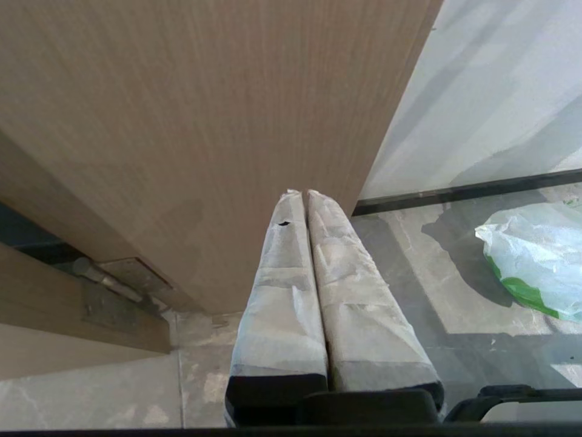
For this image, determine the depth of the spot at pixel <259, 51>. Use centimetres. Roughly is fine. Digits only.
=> 15
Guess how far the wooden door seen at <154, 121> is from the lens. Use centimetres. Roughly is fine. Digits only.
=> 18
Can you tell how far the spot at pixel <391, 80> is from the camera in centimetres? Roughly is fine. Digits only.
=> 18
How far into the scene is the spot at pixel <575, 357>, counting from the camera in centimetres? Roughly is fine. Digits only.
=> 68
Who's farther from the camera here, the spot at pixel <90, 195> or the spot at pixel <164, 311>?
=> spot at pixel <164, 311>
